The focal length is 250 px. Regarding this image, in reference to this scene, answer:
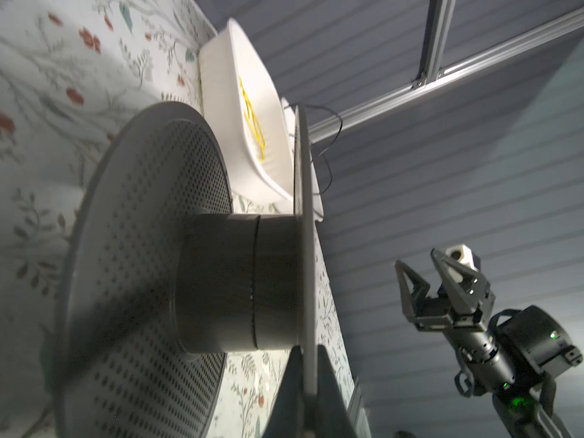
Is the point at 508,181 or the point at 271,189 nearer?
the point at 271,189

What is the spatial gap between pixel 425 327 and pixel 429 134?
1.912 feet

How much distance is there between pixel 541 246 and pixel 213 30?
861mm

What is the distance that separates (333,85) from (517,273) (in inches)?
26.42

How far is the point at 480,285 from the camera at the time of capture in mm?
307

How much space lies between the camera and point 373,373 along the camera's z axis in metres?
0.67

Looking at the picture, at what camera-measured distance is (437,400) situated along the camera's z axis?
1.981ft

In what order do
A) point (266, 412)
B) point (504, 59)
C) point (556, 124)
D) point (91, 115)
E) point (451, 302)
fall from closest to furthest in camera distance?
point (91, 115)
point (266, 412)
point (451, 302)
point (556, 124)
point (504, 59)

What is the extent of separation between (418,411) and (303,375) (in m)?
0.76

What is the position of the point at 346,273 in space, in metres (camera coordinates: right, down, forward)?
(0.171, 0.156, 0.747)

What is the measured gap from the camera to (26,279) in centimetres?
13.5

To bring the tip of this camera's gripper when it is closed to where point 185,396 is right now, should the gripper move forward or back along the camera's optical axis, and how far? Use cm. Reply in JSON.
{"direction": "forward", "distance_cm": 3.4}

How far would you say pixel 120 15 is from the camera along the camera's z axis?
0.820 feet

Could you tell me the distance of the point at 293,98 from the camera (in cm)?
71.7

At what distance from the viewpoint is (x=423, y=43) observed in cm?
62.0

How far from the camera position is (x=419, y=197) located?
702 millimetres

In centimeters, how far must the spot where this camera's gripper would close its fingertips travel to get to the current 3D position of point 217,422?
17.7

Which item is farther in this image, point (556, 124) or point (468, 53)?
point (468, 53)

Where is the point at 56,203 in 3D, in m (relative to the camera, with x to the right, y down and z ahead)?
(-0.141, -0.009, 0.157)

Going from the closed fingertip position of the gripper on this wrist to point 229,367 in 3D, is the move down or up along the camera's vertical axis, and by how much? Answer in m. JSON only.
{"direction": "down", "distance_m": 0.085}

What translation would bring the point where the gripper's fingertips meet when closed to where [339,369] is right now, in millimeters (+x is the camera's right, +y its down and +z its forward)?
(104, 270, 460)

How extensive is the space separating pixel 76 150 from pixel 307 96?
64.6 centimetres

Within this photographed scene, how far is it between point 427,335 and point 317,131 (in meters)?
0.67

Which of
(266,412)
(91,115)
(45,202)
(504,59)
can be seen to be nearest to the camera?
(45,202)

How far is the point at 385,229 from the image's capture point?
0.72m

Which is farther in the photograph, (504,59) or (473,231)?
(504,59)

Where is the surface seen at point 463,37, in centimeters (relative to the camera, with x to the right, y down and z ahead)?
(46.0, -45.5, 62.9)
